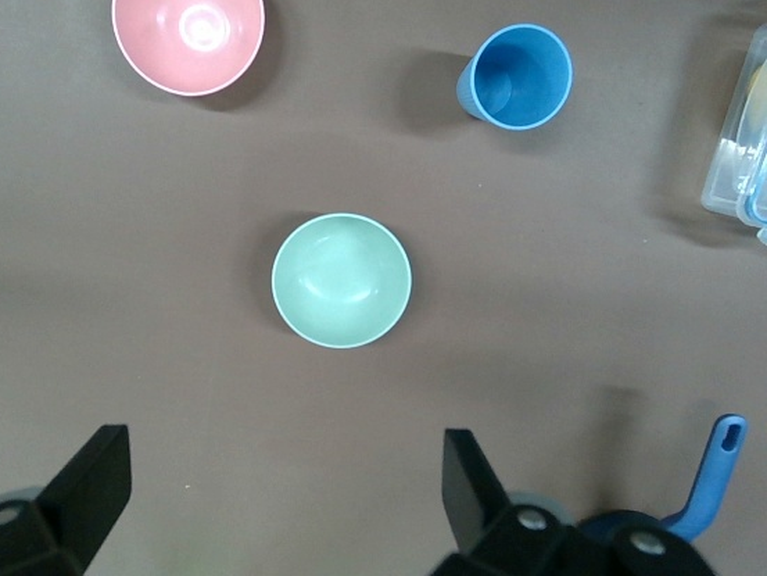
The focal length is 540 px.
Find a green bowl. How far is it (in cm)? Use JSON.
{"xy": [340, 276], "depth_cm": 57.4}
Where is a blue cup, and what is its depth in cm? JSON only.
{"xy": [515, 83], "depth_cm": 52.7}
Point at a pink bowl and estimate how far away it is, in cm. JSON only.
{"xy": [189, 7], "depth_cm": 51.1}
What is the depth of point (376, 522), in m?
0.636
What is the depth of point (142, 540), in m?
0.641
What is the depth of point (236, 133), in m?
0.548
